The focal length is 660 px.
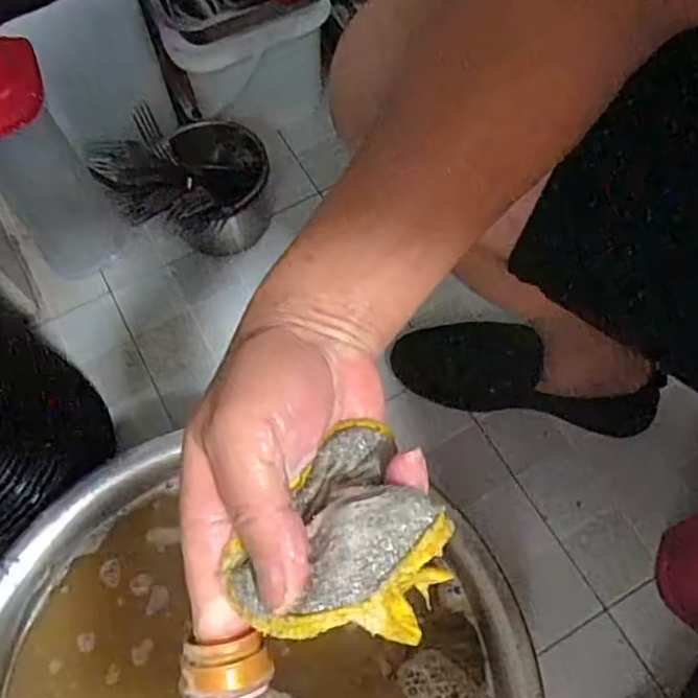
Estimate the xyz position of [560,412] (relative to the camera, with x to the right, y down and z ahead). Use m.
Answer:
(0.233, 0.070, 0.722)

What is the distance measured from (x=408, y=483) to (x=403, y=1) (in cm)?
74.8

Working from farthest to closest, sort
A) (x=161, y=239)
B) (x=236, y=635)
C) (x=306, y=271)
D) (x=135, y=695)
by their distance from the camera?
(x=161, y=239)
(x=135, y=695)
(x=306, y=271)
(x=236, y=635)

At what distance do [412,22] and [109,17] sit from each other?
1.272 feet

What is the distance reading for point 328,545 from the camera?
0.235 m

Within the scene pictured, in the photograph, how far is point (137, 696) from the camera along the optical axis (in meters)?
0.543

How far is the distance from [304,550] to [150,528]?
40.9cm

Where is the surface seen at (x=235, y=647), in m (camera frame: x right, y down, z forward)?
(-0.044, 0.115, 0.252)

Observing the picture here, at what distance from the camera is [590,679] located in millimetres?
627

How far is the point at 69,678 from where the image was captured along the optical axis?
21.59 inches

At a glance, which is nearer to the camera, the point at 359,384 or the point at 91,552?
the point at 359,384

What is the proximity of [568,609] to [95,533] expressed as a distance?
46.6 centimetres

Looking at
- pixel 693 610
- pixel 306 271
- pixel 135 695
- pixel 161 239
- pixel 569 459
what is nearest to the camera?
pixel 306 271

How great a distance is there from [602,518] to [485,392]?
0.179 m

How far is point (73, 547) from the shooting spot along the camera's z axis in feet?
1.907

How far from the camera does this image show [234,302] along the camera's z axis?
0.832 meters

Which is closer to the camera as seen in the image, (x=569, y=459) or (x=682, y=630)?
(x=682, y=630)

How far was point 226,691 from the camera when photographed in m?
0.247

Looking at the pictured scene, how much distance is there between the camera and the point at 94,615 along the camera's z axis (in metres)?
0.566

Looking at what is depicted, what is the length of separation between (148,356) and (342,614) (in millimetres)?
607

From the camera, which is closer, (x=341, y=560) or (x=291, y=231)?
(x=341, y=560)

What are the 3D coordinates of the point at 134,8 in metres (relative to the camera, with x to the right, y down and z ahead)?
(-0.222, -0.352, 0.679)

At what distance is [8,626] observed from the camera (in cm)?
54.5
